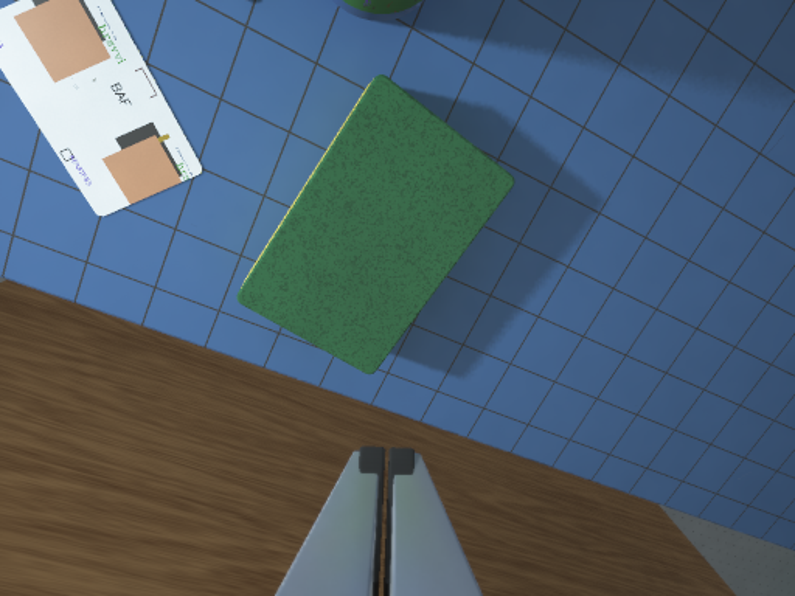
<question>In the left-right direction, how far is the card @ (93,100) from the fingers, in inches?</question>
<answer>Left: 5.2 in</answer>
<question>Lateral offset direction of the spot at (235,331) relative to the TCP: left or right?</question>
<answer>Left</answer>
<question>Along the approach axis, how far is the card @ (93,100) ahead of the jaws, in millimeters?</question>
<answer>144 mm</answer>
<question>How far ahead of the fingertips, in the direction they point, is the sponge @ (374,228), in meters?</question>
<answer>0.114 m</answer>
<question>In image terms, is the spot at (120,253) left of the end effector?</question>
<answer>Yes</answer>
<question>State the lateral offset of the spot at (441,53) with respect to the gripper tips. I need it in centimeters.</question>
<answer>Right: 1.9 cm</answer>
